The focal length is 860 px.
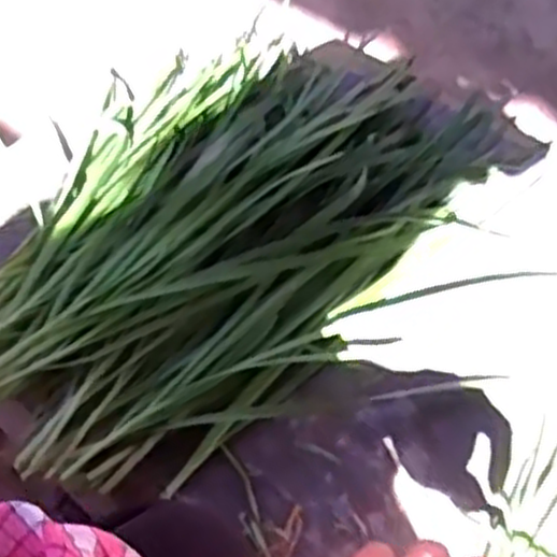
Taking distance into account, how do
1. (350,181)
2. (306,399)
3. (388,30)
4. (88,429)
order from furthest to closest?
(388,30), (350,181), (306,399), (88,429)

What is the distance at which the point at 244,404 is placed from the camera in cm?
52.8

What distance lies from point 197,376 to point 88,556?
30.3 cm

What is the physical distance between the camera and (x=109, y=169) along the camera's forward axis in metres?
0.61

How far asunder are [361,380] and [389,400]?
2.5 centimetres

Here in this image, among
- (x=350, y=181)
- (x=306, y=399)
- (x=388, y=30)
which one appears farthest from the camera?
(x=388, y=30)

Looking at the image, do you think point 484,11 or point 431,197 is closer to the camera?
point 431,197

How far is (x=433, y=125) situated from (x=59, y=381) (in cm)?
35.1

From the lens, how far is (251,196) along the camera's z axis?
57.8cm

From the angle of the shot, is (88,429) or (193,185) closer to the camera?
(88,429)

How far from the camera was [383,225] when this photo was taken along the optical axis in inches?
23.41

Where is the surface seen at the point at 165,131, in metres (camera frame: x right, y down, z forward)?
(-0.085, -0.109, 0.633)

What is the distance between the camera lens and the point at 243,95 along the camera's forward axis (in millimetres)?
675

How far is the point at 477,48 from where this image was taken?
48.71 inches

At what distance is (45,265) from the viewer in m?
0.54

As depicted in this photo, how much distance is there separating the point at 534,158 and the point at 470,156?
0.05 meters

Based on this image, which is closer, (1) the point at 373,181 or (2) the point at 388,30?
(1) the point at 373,181

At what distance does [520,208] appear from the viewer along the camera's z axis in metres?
0.64

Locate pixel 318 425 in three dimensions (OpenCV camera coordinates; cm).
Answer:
(2.4, 9.1, 53.7)

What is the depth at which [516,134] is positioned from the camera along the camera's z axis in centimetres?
70.8

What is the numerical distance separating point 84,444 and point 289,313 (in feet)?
0.50

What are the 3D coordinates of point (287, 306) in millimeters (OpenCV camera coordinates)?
(5, 18, 548)

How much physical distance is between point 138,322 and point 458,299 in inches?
8.62
